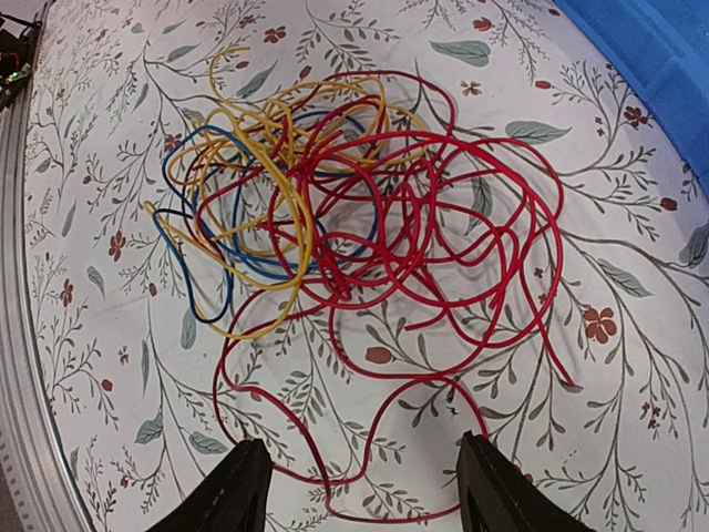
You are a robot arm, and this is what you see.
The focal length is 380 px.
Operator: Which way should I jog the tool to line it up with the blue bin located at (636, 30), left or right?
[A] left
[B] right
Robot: B
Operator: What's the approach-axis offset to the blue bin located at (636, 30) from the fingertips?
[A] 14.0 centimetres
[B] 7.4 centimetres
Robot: B
